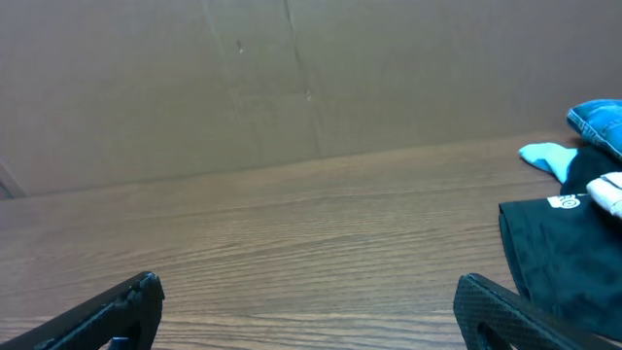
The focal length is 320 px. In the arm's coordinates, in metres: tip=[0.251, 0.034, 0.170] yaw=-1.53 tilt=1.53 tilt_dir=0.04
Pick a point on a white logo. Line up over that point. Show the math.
White logo: pixel (567, 202)
Going straight down, the gripper lands: below the image
Error right in the image ≈ 0.254 m
Error up in the image ≈ 0.222 m
Image right, in the arm's axes = (cos(yaw), sin(yaw)) = (cos(-1.53), sin(-1.53)) = (0.041, -0.999)
Image up, in the arm's axes = (-sin(yaw), cos(yaw)) = (0.999, 0.041)
Move = error right · image right + error up · image up = 0.254 · (0.041, -0.999) + 0.222 · (0.999, 0.041) = (0.232, -0.245) m
Goal = tip + move = (0.251, 0.034) + (0.232, -0.245) = (0.483, -0.211) m
Length of the move = √(0.232² + (-0.245)²) = 0.337 m
Lined up before the move (within 0.02 m)? 0.337 ≥ 0.02, so no
